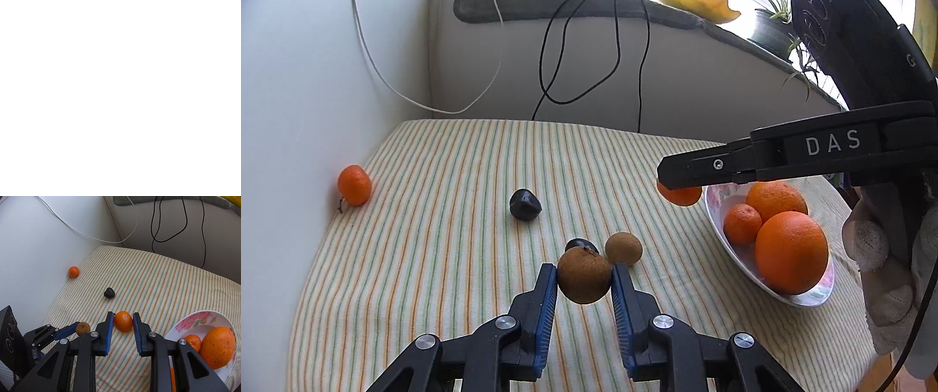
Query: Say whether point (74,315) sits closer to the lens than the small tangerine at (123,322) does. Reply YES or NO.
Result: NO.
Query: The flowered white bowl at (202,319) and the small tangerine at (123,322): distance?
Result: Approximately 14.2 cm.
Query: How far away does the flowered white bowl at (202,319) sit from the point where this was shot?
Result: Approximately 12.9 cm.
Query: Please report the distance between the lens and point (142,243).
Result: Approximately 38.7 cm.
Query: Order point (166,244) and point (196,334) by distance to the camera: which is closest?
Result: Point (196,334).
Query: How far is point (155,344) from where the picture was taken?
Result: Approximately 6.7 cm.
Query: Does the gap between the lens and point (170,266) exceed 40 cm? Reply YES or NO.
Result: NO.
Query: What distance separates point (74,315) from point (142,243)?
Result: Approximately 37.6 cm.
